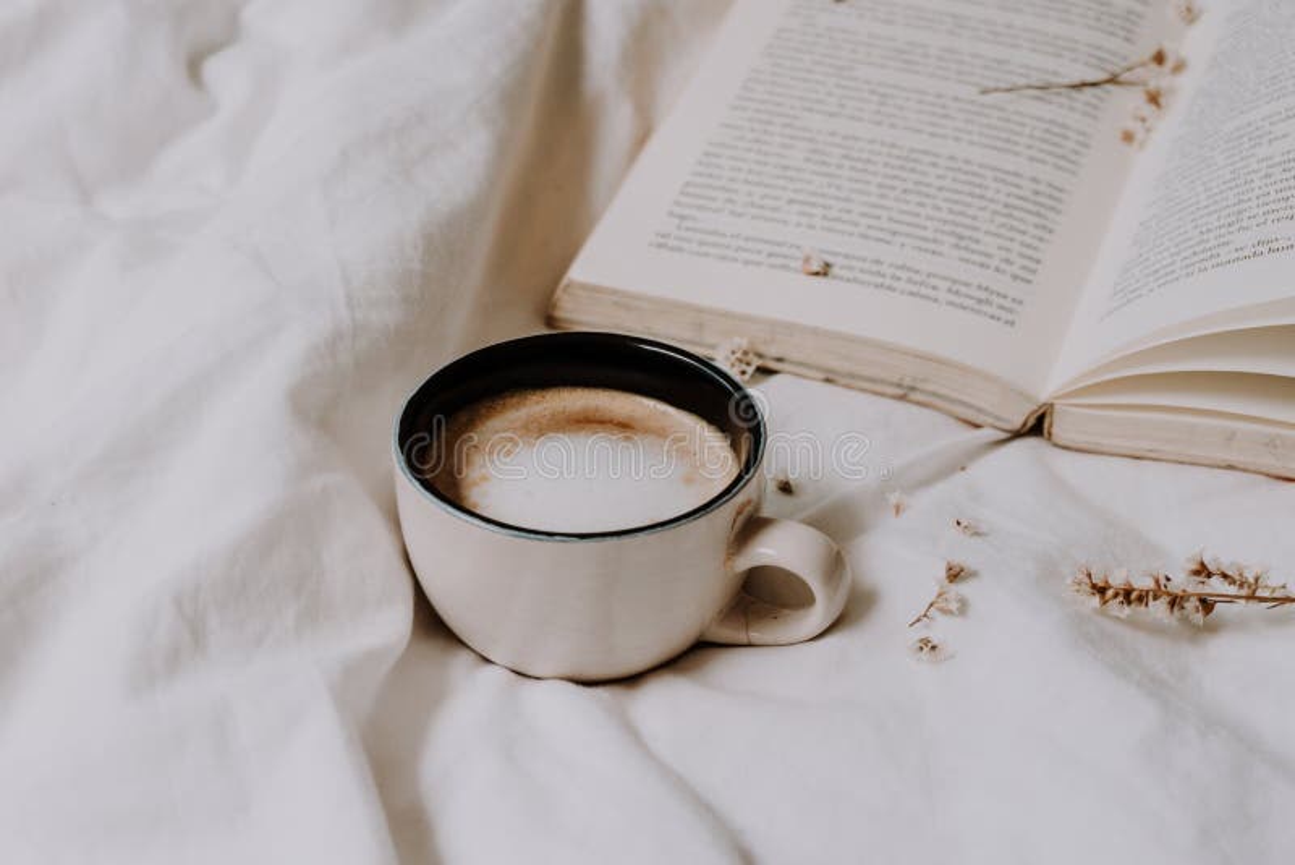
Prompt: Tell me the distance between the camera and the coffee crema at (580, 459).
Response: Around 0.509 m.

Prompt: How far is the mug rim at (593, 535) from where the picture was taken?
Response: Around 0.462 m.

Prompt: Looking at this photo, is the mug handle at (798, 562) or the surface at (981, 109) farther from where the picture was taken?
Response: The surface at (981, 109).

Prompt: Farther one, the surface at (756, 308) or the white ceramic mug at (607, 569)?
Response: The surface at (756, 308).

Prompt: Along the viewing direction, how far away is the surface at (831, 122)?
Response: Around 0.693 m.

